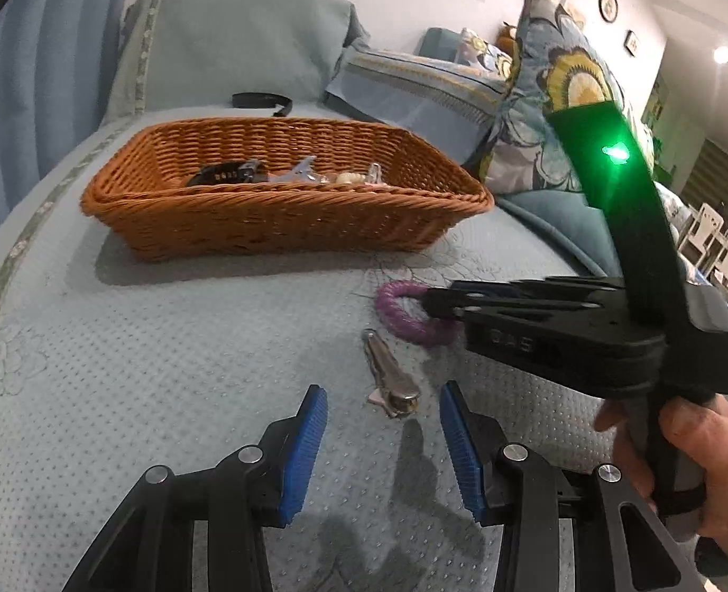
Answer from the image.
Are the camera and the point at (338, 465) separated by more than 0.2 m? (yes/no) No
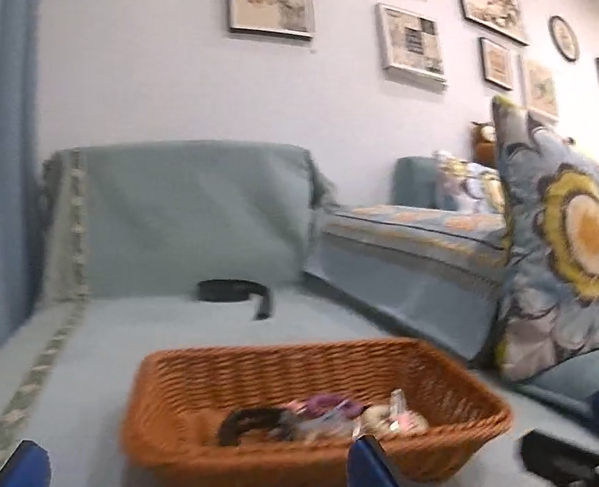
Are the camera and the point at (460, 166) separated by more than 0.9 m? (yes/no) Yes
